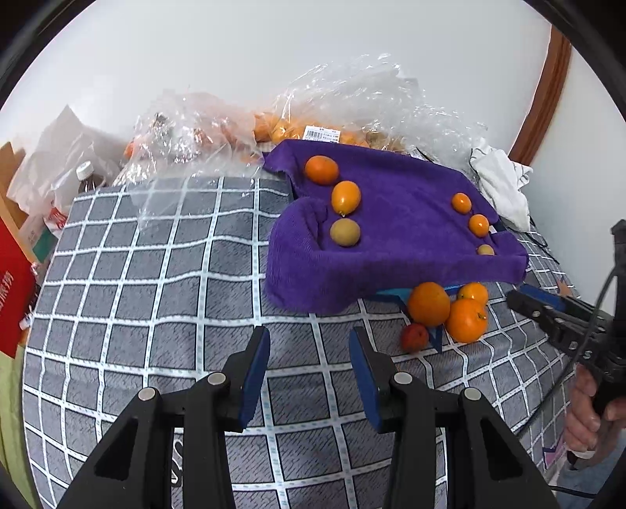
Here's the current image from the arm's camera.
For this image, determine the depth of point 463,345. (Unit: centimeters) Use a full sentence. Seen from the camera, point 463,345 lies at a depth of 18 cm.
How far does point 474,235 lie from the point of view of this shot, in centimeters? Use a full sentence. The distance between the lens and point 474,235 is 29 cm.
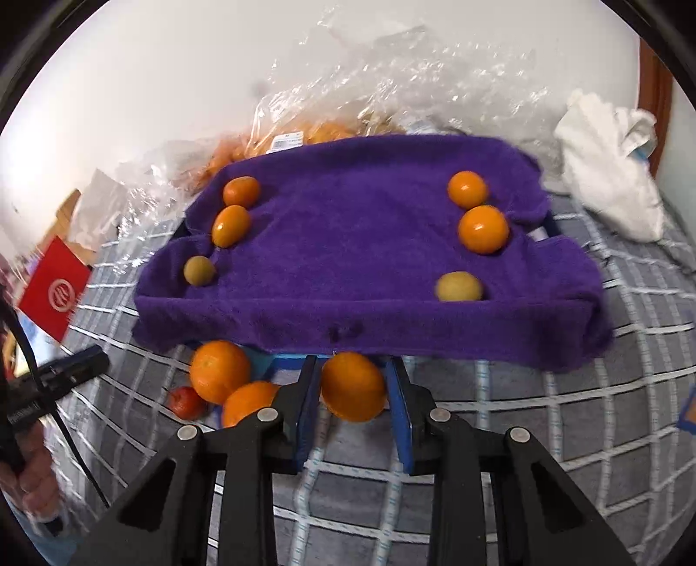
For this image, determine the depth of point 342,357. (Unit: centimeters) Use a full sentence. Seen from the camera, point 342,357 lies at a depth of 12 cm.
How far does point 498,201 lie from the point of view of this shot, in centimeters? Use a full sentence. The distance between the lens and point 498,201 is 19 cm.
